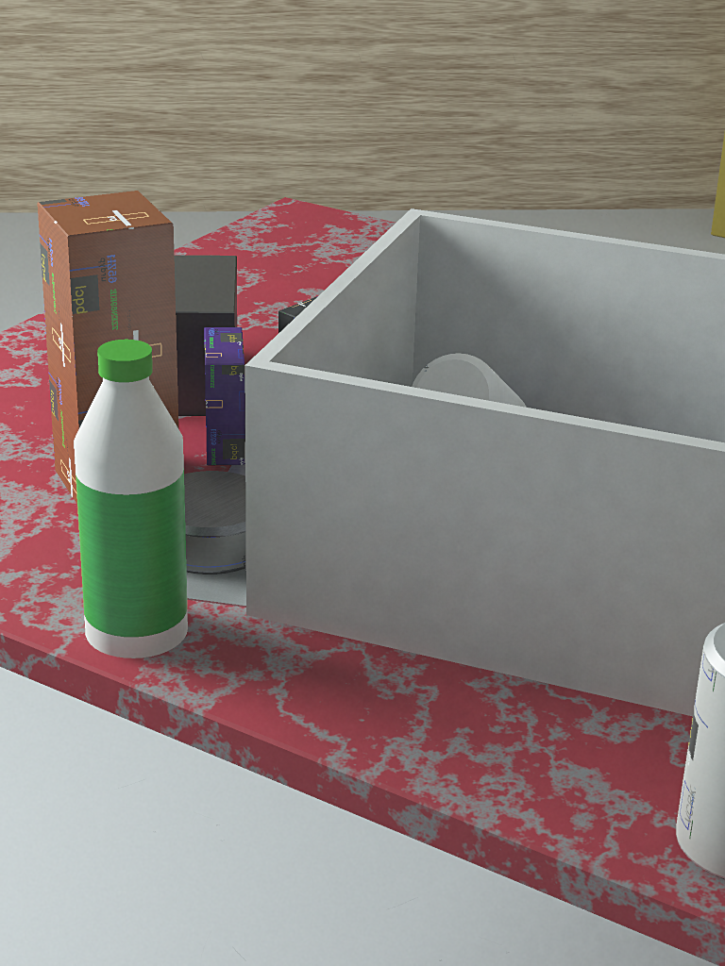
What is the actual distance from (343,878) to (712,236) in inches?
90.44

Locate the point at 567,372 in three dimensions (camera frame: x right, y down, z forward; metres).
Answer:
(0.149, -0.080, 1.201)

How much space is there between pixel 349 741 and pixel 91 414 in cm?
23.4

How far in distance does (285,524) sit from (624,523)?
0.674ft

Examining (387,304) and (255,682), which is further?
(387,304)

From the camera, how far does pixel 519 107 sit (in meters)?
3.750

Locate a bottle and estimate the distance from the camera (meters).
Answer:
(131, 510), 0.936 meters

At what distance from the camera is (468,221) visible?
46.36 inches

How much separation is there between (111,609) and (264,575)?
0.098 metres

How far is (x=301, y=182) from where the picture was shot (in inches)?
148.93

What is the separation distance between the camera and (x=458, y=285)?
1.200m

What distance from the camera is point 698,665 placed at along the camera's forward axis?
933 millimetres

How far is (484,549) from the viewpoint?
94.7cm

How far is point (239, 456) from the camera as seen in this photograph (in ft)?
3.929

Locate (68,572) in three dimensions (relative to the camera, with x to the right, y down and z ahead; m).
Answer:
(-0.190, 0.058, 1.067)

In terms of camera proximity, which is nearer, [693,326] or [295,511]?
[295,511]

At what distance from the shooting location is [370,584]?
98.6cm

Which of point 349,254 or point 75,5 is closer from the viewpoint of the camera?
point 349,254
